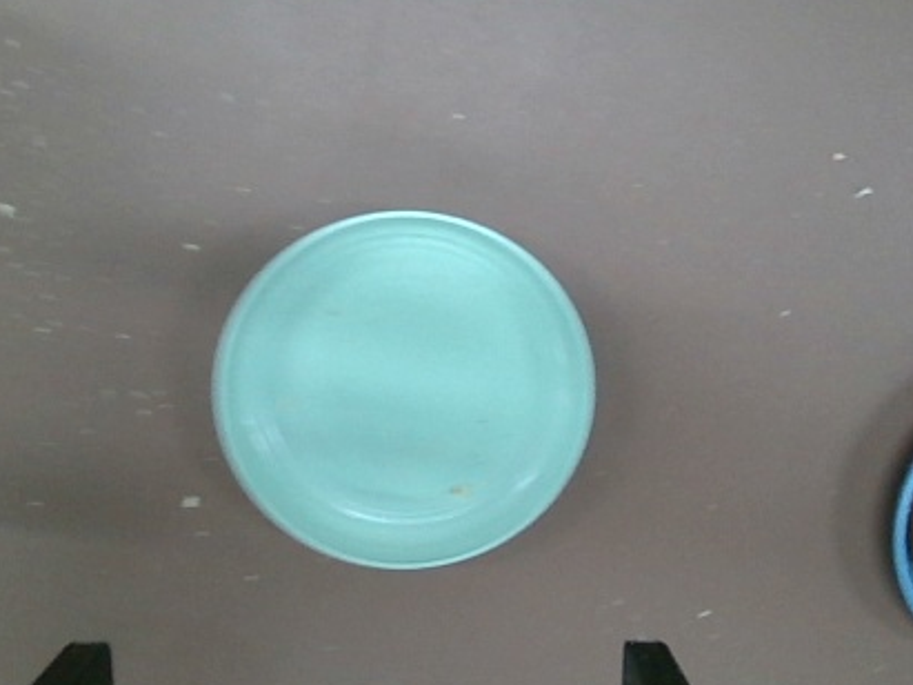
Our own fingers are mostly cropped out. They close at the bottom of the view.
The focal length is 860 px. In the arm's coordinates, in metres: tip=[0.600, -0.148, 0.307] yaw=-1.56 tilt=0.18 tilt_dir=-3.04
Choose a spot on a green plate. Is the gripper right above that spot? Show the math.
Green plate: at (405, 370)
Going straight down, the gripper lands at: (395, 300)
Offset right in the picture ≈ 0.005 m
Offset up in the picture ≈ -0.039 m
Picture right, in the arm's axes = (cos(yaw), sin(yaw)) = (cos(-1.56), sin(-1.56)) = (0.011, -1.000)
Picture up, in the arm's axes = (-sin(yaw), cos(yaw)) = (1.000, 0.011)
Move = offset right · picture right + offset up · picture up = 0.005 · (0.011, -1.000) + (-0.039) · (1.000, 0.011) = (-0.039, -0.005) m
Goal = tip + move = (0.600, -0.148) + (-0.039, -0.005) = (0.561, -0.153) m
Length of the move = √((-0.039)² + (-0.005)²) = 0.039 m
Lined up (within 0.02 m)? 0.039 ≥ 0.02, so no
